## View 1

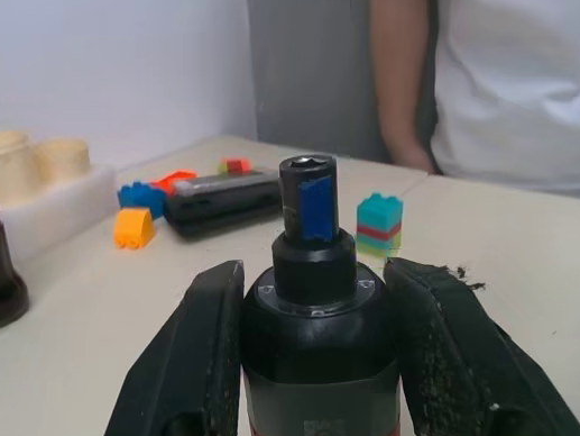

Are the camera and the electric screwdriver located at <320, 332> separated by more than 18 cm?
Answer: No.
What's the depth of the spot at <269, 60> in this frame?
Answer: 89.8 cm.
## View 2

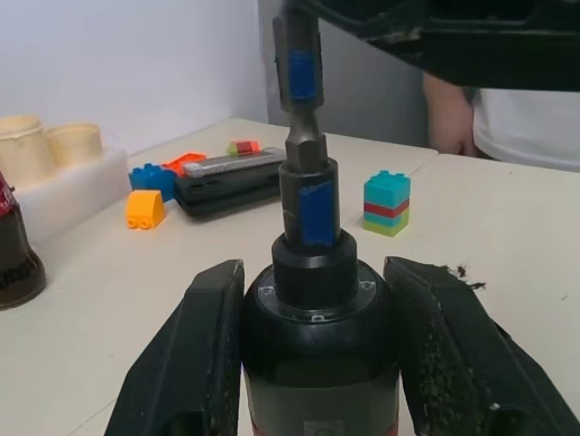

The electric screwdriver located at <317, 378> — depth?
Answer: 7.8 cm.
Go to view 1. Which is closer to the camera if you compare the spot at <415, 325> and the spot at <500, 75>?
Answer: The spot at <415, 325>.
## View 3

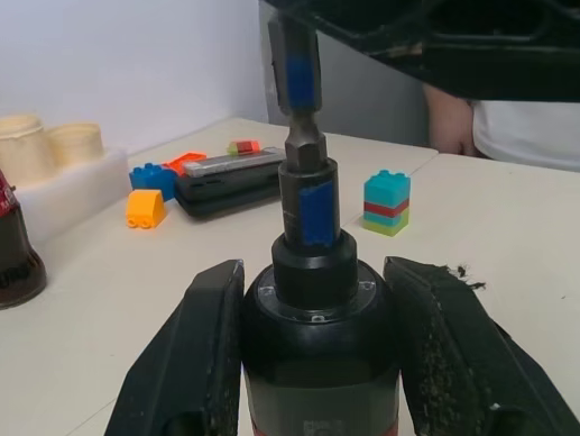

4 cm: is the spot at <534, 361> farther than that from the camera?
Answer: Yes.
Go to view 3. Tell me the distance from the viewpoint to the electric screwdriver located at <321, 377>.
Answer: 7.9 cm.
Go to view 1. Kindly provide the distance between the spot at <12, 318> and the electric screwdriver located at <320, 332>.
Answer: 35.9 cm.
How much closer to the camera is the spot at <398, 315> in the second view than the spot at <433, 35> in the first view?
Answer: 58.4 cm.
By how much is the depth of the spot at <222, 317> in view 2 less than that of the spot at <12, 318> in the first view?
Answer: 27.4 cm.
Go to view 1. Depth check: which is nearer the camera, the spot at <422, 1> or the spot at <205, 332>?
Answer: The spot at <205, 332>.
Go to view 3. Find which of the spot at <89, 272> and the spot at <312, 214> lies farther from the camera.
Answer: The spot at <89, 272>.
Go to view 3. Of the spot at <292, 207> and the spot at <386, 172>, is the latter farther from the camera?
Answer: Yes.
